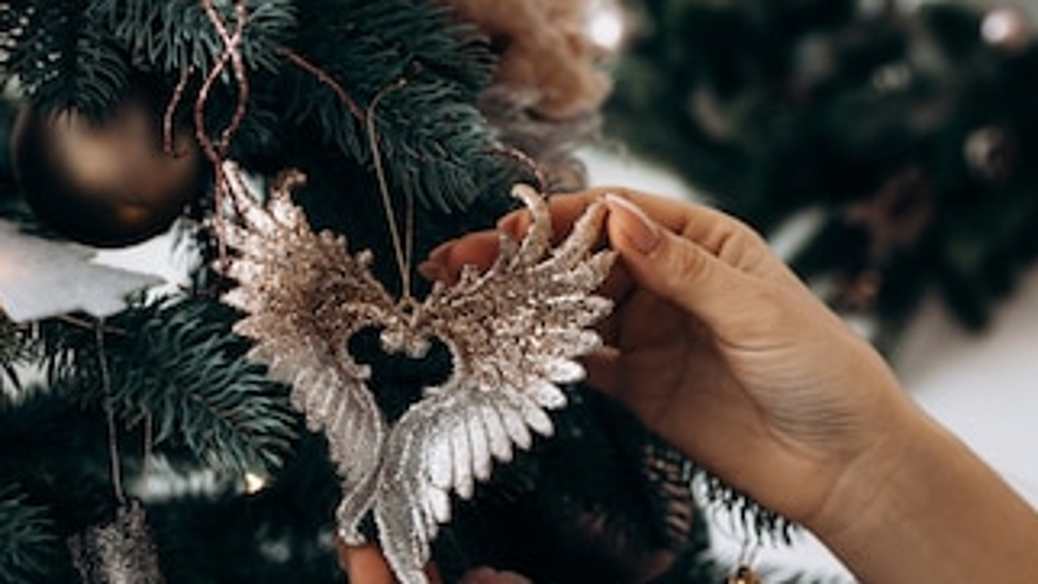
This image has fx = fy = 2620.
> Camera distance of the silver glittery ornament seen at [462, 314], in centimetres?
83.1 centimeters, roughly.
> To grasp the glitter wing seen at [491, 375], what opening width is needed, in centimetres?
5.2 centimeters, roughly.
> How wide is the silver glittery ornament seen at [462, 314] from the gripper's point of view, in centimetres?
Just about 11.1 centimeters.
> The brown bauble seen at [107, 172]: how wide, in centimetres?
6.1 centimeters wide.
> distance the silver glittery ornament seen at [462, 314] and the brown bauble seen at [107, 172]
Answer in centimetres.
My estimate is 12.1 centimeters.
